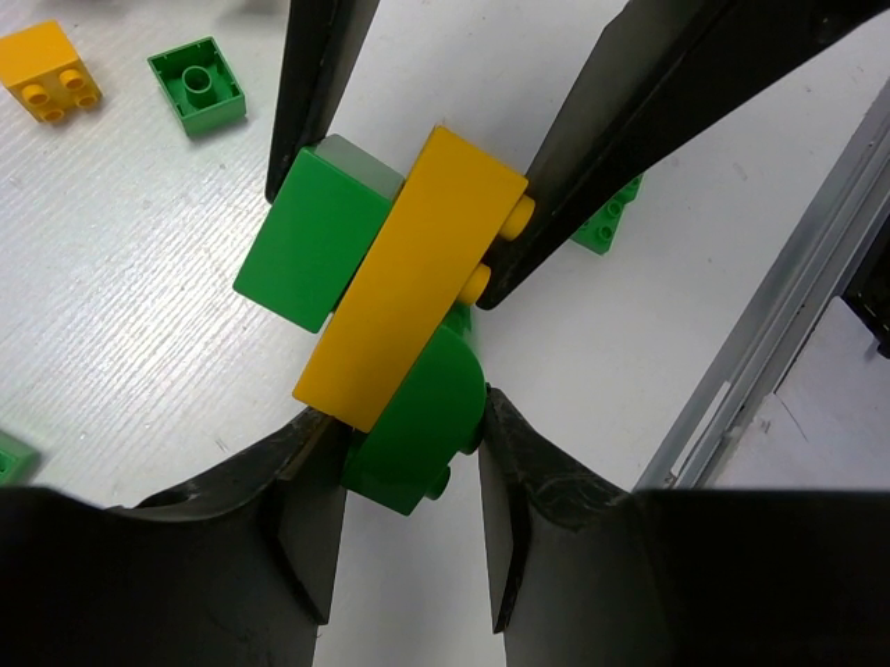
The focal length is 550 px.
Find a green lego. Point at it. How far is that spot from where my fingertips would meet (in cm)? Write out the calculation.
Where the fingertips would meet: at (414, 400), depth ≈ 14.9 cm
Green lego: at (205, 96), depth ≈ 25.5 cm
Ahead = object depth - fingertip depth = 25.5 - 14.9 = 10.6 cm
Right of the fingertips ≈ -10.3 cm
Down from the fingertips ≈ -13.1 cm
Total distance = √(ahead² + right² + down²) = √(10.6² + (-10.3)² + (-13.1)²) = 19.7 cm
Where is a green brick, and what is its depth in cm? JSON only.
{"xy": [397, 464], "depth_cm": 12.5}
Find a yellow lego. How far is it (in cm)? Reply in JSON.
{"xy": [462, 200], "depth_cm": 9.9}
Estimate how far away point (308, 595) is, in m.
0.097
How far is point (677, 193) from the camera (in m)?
0.350
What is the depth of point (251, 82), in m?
0.280
